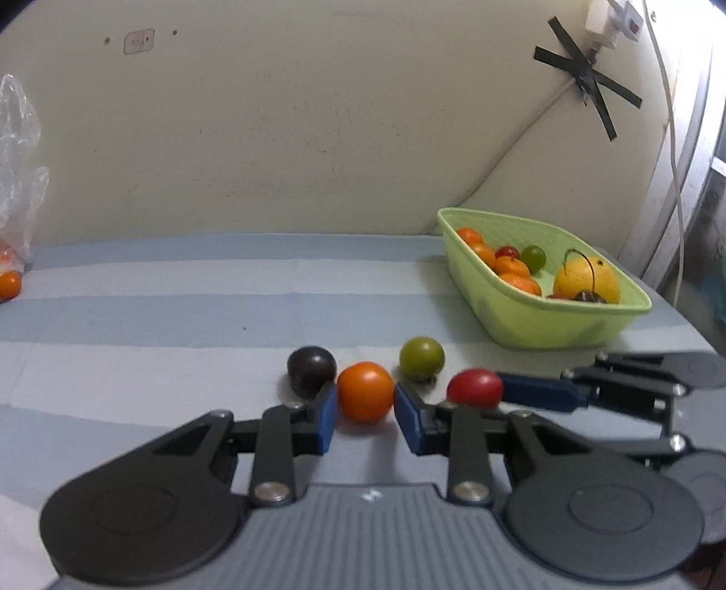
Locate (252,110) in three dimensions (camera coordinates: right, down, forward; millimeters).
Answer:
(-110, -187, 258)

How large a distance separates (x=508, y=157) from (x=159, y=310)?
38.6 centimetres

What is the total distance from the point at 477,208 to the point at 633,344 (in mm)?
236

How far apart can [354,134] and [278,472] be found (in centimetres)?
31.1

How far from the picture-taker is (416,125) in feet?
0.996

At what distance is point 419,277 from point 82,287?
30.7cm

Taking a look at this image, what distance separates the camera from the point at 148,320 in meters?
0.199

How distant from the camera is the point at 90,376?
0.150m

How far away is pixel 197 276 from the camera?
0.251 metres

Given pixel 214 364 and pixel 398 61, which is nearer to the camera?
pixel 214 364

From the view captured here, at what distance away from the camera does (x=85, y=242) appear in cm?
27.6

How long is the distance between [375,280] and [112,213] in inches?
11.46

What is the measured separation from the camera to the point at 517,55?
10.30 inches

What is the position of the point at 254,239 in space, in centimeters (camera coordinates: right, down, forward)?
(-11.6, -7.3, 31.9)

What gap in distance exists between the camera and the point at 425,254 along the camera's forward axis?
1.100 ft

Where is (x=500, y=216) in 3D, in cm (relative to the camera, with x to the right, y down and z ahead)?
(13.4, -9.9, 32.0)

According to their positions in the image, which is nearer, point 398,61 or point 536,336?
point 536,336

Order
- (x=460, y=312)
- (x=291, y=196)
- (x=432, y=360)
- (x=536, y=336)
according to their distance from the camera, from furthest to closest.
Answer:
(x=291, y=196) → (x=460, y=312) → (x=536, y=336) → (x=432, y=360)

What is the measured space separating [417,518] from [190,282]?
25.0 cm

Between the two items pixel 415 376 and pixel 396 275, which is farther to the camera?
pixel 396 275

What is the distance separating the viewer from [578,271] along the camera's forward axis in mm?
239

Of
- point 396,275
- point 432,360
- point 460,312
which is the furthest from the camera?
point 396,275

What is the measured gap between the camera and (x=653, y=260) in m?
0.456
